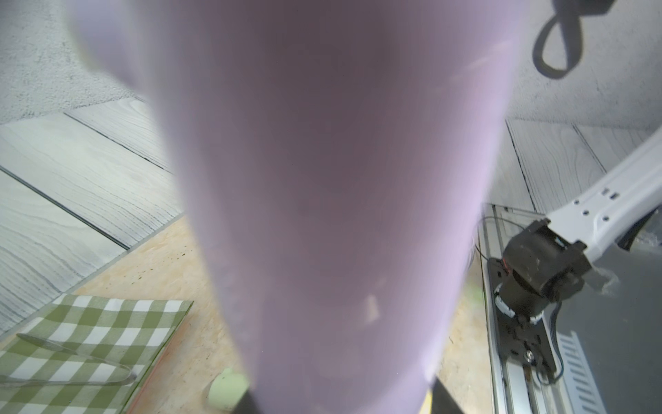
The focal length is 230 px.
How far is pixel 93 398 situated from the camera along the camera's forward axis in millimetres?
283

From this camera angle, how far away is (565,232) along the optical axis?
29.4 cm

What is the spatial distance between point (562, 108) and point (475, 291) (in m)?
0.471

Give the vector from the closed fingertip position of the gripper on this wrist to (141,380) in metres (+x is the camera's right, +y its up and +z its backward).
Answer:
(-0.255, -0.143, -0.201)

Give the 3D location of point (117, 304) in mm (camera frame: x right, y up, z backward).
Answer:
(-351, -125, -365)

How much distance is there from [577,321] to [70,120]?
3.026 feet

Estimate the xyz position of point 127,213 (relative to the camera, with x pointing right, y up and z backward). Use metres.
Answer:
(-0.444, 0.012, -0.483)

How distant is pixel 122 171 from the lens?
1.540ft

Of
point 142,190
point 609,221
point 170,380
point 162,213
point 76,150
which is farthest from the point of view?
point 162,213

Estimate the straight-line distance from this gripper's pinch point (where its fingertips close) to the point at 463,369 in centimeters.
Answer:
33.1

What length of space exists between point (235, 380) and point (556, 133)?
791 millimetres

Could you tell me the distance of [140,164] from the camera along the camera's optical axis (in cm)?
49.6

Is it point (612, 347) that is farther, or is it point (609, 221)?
point (612, 347)

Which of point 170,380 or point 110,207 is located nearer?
point 170,380

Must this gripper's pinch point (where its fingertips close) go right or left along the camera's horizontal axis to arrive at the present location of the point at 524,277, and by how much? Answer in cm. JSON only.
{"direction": "right", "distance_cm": 26.1}

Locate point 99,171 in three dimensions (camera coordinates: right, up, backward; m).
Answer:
(-0.455, 0.086, -0.438)

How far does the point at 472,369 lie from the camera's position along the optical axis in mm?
331

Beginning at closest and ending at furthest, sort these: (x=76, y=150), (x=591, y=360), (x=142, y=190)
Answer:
(x=591, y=360)
(x=76, y=150)
(x=142, y=190)

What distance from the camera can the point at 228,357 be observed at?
0.329 metres

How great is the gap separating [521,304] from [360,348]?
1.317 ft

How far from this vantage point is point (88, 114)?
41.9cm

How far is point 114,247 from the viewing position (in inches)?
18.42

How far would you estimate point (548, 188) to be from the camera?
22.90 inches

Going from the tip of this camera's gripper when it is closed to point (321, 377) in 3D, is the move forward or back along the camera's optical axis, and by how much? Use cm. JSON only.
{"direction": "back", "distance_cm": 1.9}

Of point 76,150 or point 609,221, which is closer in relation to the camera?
point 609,221

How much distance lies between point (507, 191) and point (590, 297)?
28.3cm

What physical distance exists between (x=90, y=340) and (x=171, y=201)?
310 millimetres
